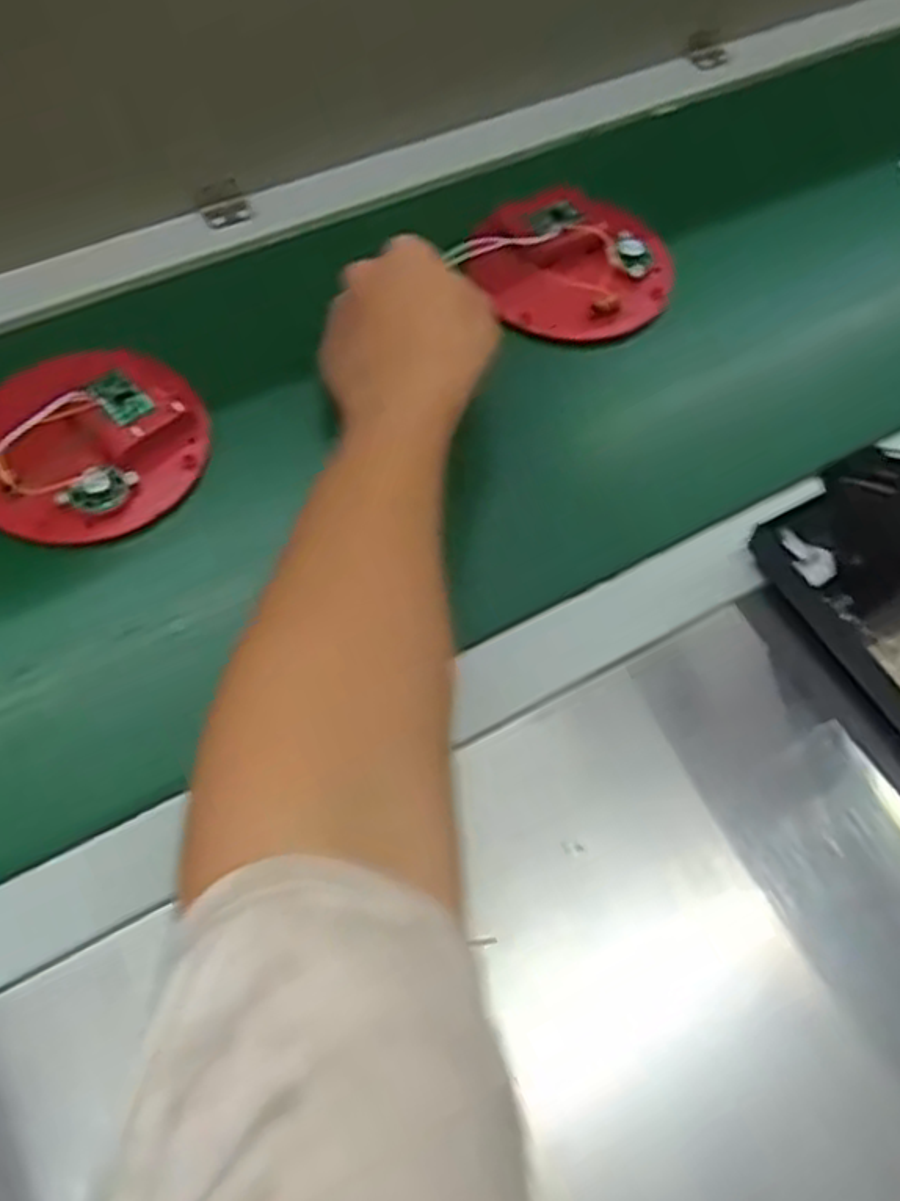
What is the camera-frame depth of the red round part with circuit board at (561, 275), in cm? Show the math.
Edges: (451, 262), (673, 262)
Physical size across the view ≈ 13.4 cm
Size in pixels = 673 − 451 = 222 px
Focal length ≈ 1040 px
Distance = focal length × physical size / size in pixels = 1040 × 13.4 / 222 = 62.8 cm
